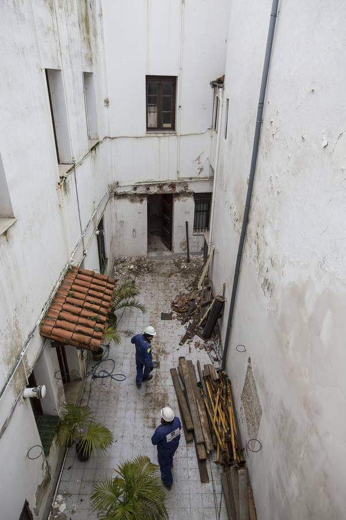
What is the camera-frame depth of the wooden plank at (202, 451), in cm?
601.6
